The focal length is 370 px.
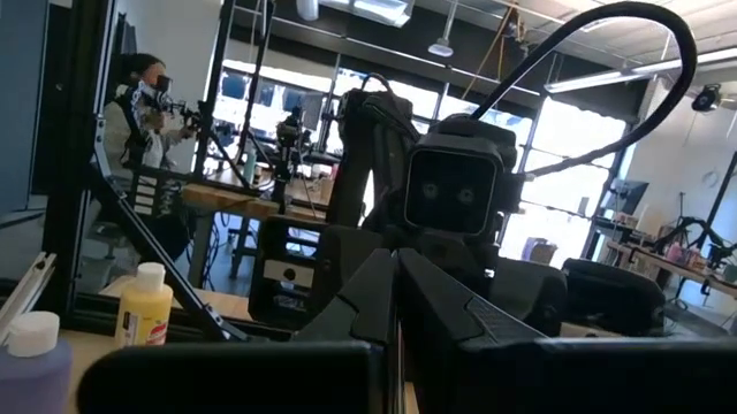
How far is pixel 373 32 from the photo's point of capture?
4324 mm

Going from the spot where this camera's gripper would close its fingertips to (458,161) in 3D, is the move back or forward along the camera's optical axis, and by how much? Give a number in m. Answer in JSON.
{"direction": "forward", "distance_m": 0.078}

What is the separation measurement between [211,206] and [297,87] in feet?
9.93

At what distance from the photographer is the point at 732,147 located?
3.59 metres

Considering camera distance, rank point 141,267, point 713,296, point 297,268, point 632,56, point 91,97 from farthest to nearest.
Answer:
point 632,56 > point 713,296 > point 91,97 > point 141,267 > point 297,268

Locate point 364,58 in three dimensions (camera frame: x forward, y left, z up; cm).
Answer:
(438.9, 2.8, 170.6)

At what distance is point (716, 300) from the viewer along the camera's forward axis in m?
2.74

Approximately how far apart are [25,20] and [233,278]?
229.3 cm

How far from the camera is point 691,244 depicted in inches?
123.33

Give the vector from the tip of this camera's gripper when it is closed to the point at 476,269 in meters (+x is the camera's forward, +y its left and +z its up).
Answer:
(0.072, -0.042, -0.014)

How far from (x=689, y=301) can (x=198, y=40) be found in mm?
4559

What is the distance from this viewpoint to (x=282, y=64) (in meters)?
4.37

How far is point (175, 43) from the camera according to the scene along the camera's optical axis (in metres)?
3.12

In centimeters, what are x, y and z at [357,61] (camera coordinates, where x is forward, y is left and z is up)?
(439.2, 10.9, 166.6)

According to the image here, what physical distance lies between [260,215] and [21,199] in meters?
2.40

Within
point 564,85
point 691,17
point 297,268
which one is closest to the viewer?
point 297,268

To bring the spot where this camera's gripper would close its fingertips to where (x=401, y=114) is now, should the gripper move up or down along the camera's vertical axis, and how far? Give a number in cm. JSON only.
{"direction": "up", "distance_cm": 11.5}

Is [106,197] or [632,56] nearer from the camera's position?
[106,197]

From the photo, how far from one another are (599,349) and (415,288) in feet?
0.17

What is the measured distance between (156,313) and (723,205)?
4.48 metres

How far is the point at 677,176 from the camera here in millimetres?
3853

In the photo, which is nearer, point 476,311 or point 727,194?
point 476,311

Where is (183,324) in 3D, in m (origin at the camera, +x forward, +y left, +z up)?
(0.568, 0.280, -0.186)

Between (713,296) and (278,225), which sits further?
(713,296)

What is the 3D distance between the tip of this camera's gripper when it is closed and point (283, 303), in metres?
0.12

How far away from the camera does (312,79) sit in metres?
4.40

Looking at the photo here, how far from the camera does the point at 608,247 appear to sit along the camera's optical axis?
11.764 ft
